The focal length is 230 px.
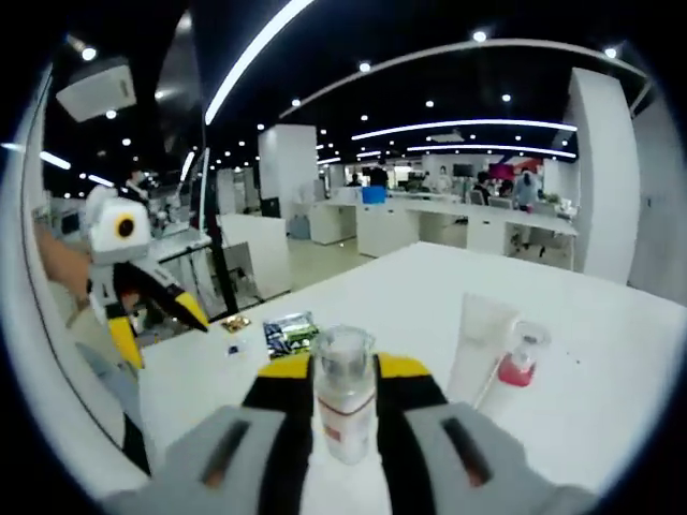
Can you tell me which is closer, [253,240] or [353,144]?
[253,240]

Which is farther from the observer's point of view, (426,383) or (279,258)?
(279,258)

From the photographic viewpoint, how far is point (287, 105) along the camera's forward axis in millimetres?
3507

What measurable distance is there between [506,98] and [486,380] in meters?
4.230

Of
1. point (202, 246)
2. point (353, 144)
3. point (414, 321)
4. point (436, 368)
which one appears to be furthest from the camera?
point (353, 144)

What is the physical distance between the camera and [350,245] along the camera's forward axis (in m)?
3.840

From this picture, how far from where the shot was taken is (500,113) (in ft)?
9.803

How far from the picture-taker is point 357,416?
0.095m

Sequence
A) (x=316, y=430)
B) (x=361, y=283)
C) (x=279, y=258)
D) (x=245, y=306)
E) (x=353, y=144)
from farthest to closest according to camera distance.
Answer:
1. (x=353, y=144)
2. (x=279, y=258)
3. (x=245, y=306)
4. (x=361, y=283)
5. (x=316, y=430)

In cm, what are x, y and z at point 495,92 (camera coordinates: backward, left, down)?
(-233.1, -248.0, -268.9)

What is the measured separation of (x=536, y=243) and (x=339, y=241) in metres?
3.260

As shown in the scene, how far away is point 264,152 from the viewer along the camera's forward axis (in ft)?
14.524

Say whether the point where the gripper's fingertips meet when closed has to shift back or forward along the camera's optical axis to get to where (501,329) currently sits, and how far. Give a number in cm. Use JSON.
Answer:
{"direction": "forward", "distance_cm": 2.7}

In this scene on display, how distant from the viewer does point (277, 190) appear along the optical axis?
4.409m

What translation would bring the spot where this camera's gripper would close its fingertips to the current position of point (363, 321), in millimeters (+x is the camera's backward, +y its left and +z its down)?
(-343, -28, 86)

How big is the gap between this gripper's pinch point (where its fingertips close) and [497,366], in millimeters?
144

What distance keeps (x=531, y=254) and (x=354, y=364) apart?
343.0 cm

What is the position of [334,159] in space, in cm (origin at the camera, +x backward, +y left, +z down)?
(-539.7, 27.0, -246.7)

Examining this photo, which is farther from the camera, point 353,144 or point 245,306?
point 353,144

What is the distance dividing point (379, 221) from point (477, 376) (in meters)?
2.837

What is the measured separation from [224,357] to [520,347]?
0.452m

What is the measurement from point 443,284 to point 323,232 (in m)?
3.408

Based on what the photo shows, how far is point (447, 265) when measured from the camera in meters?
0.736

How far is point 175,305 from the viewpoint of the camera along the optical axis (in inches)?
7.01

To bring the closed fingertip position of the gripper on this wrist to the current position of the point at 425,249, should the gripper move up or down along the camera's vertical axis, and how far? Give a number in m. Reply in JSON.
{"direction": "up", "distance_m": 0.082}

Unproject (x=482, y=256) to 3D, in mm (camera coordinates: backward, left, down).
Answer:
(-793, -558, 5)

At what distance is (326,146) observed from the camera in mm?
5294
